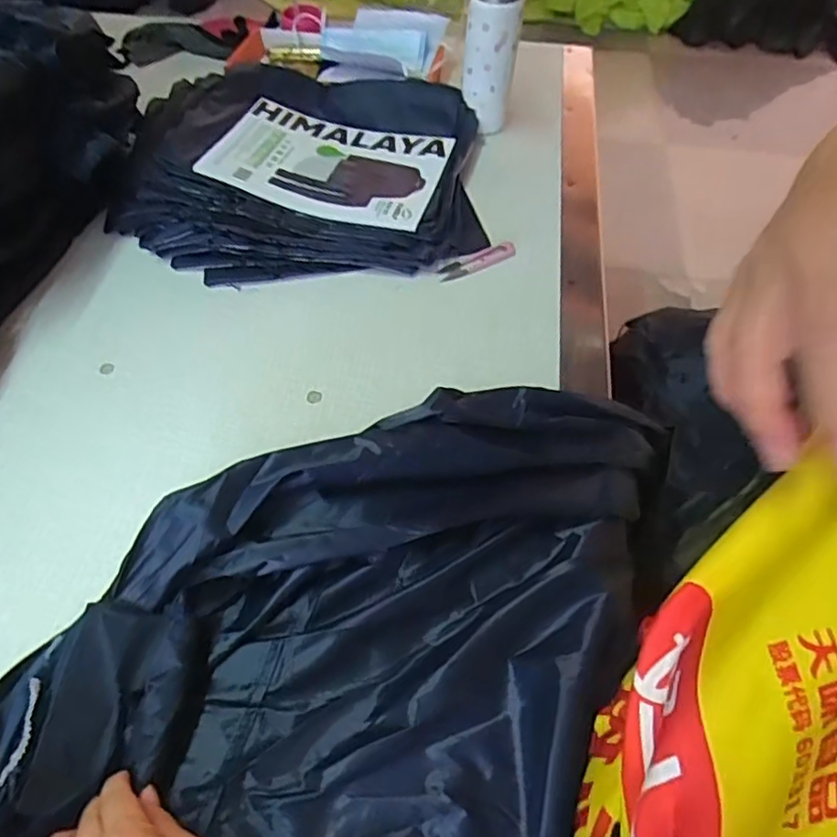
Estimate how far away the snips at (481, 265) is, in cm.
71.8
